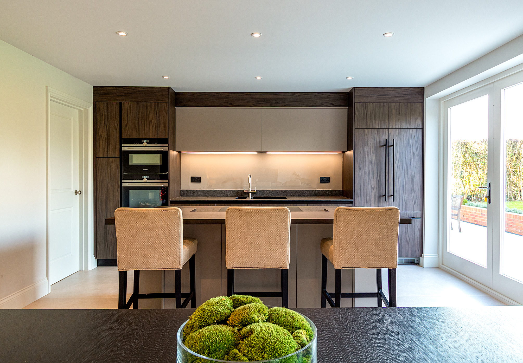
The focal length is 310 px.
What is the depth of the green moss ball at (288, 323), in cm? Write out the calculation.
Edges: (268, 309), (313, 333)
Physical size: about 7.8 cm
Size in pixels = sqrt((313 - 268)^2 + (333 - 309)^2) = 51 px
Distance = focal length * physical size / size in pixels = 310 * 7.8 / 51 = 47.4 cm
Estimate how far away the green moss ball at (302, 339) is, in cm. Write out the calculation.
Edges: (296, 330), (305, 346)
Physical size: about 2.6 cm
Size in pixels = sqrt((305 - 296)^2 + (346 - 330)^2) = 18 px
Distance = focal length * physical size / size in pixels = 310 * 2.6 / 18 = 44.8 cm
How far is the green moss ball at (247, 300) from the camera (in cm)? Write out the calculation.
Edges: (233, 307), (261, 301)
Physical size: about 5.1 cm
Size in pixels = sqrt((261 - 233)^2 + (307 - 301)^2) = 29 px
Distance = focal length * physical size / size in pixels = 310 * 5.1 / 29 = 54.5 cm
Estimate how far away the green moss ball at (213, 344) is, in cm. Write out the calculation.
Edges: (183, 342), (236, 342)
Physical size: about 7.1 cm
Size in pixels = 236 - 183 = 53 px
Distance = focal length * physical size / size in pixels = 310 * 7.1 / 53 = 41.5 cm
